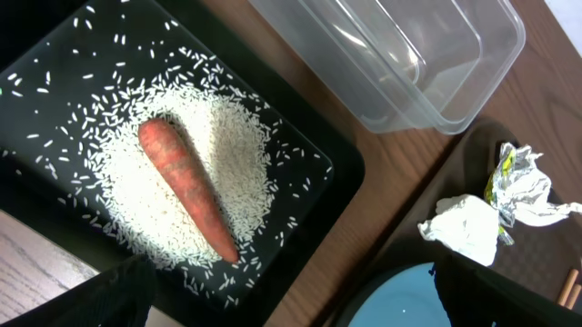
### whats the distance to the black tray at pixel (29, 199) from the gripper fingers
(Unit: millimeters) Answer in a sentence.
The separation between the fingertips and the black tray at pixel (29, 199) measures 214 millimeters.

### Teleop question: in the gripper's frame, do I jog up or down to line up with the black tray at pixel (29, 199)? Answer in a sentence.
In gripper coordinates, pointing straight at the black tray at pixel (29, 199) requires the gripper to move down.

